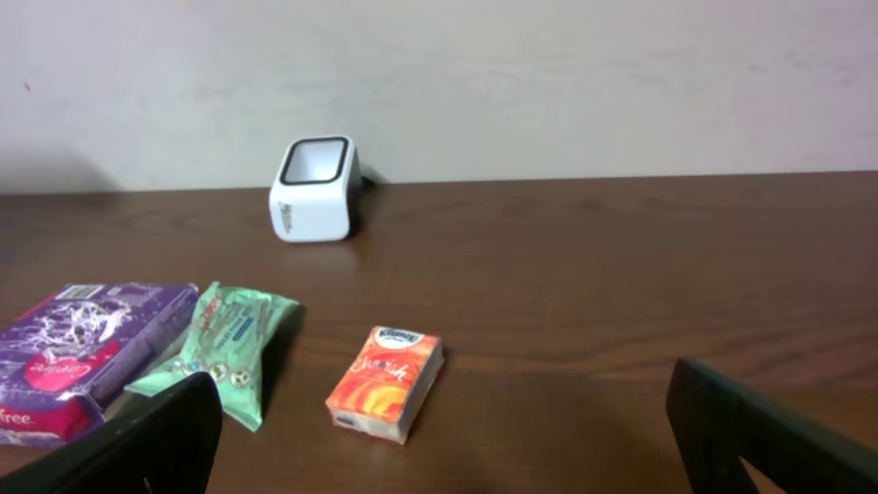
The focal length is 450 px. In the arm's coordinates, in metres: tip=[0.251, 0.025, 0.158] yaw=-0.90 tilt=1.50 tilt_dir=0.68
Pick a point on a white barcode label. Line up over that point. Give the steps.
White barcode label: pixel (77, 290)
Spot straight below the gripper: below the picture
Offset right in the picture: about -0.300 m
Offset up in the picture: about 0.225 m
Picture right, in the arm's axes = (cos(yaw), sin(yaw)) = (cos(-0.90), sin(-0.90)) = (0.622, -0.783)
Picture up, in the arm's axes = (-sin(yaw), cos(yaw)) = (0.783, 0.622)
Move = offset right * picture right + offset up * picture up = -0.300 * (0.622, -0.783) + 0.225 * (0.783, 0.622) = (-0.010, 0.375) m
Goal = tip + move = (0.251, 0.025) + (-0.010, 0.375) = (0.241, 0.400) m
Length of the move = sqrt((-0.010)^2 + 0.375^2) = 0.375 m
Already lined up (within 0.02 m)? 0.375 >= 0.02, so no
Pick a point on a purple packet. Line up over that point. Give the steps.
Purple packet: pixel (87, 340)
Spot straight below the gripper: below the picture
Offset right in the picture: about -0.247 m
Offset up in the picture: about 0.162 m
Picture right, in the arm's axes = (cos(yaw), sin(yaw)) = (cos(-0.90), sin(-0.90)) = (0.622, -0.783)
Picture up, in the arm's axes = (-sin(yaw), cos(yaw)) = (0.783, 0.622)
Move = offset right * picture right + offset up * picture up = -0.247 * (0.622, -0.783) + 0.162 * (0.783, 0.622) = (-0.027, 0.294) m
Goal = tip + move = (0.251, 0.025) + (-0.027, 0.294) = (0.224, 0.319) m
Length of the move = sqrt((-0.027)^2 + 0.294^2) = 0.295 m
Already lined up (within 0.02 m)? 0.295 >= 0.02, so no
